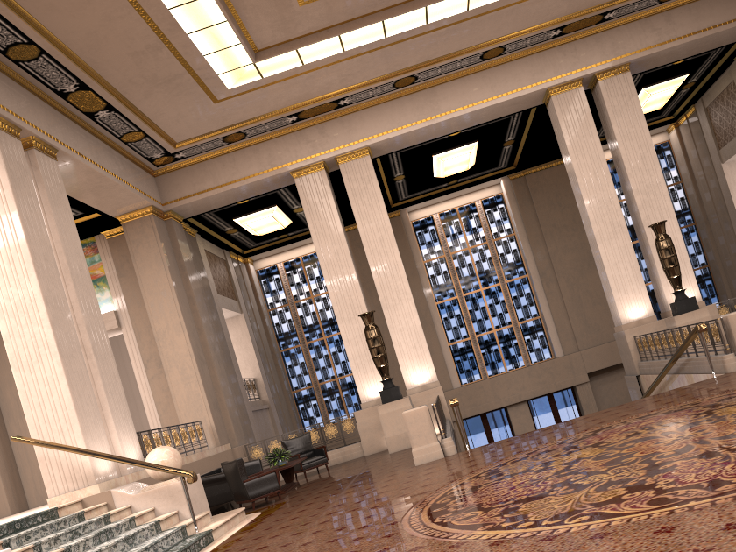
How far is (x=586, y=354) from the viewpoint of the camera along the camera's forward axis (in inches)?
877

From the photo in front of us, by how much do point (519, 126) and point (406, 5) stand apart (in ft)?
21.3

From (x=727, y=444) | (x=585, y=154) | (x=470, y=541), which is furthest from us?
(x=585, y=154)

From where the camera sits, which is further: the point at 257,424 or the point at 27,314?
the point at 257,424

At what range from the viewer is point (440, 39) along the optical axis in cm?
1536

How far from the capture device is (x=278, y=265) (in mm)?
24541

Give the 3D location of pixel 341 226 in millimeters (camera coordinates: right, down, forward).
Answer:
(-572, -1051, 16989)

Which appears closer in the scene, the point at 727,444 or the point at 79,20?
the point at 727,444

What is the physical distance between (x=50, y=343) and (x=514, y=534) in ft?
25.5

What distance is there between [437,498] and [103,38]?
28.0ft

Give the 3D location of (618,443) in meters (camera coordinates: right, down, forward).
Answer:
(2.47, 1.65, 7.41)

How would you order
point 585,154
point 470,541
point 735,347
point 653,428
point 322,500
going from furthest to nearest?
point 585,154 → point 735,347 → point 322,500 → point 653,428 → point 470,541

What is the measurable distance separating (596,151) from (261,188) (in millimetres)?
7347

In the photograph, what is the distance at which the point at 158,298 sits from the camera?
16.4m

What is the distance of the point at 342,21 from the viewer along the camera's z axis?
45.3 ft

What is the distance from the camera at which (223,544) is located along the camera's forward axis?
8719 millimetres

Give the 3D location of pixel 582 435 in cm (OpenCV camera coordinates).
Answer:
(251, 187, 882)

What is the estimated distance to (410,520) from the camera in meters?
6.64

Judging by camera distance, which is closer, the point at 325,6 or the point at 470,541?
the point at 470,541

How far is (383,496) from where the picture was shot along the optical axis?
8.72 metres

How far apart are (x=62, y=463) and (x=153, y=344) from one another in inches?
269

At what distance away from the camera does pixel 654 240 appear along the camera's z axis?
16286 millimetres

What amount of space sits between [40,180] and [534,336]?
15577mm
